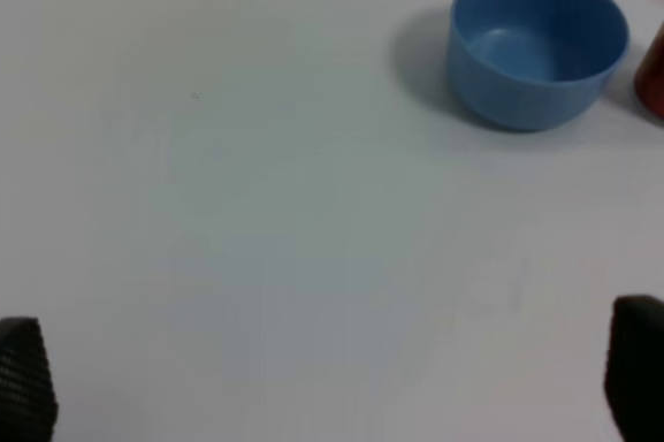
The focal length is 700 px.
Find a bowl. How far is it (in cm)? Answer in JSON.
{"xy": [537, 47], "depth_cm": 50.3}
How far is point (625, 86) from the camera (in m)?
0.49
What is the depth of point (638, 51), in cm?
51.8
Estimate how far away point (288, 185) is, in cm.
43.0
